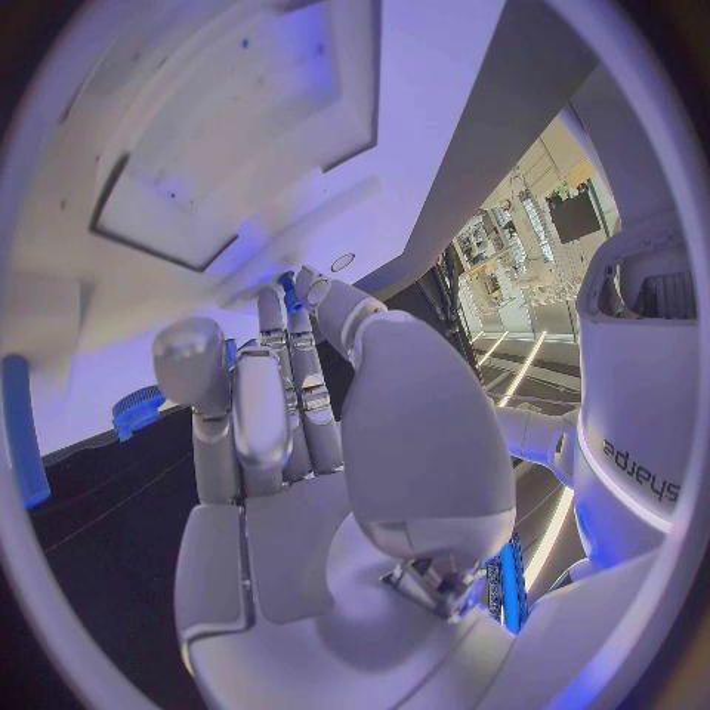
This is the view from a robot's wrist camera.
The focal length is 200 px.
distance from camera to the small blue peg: 5.0 inches.
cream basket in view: No.
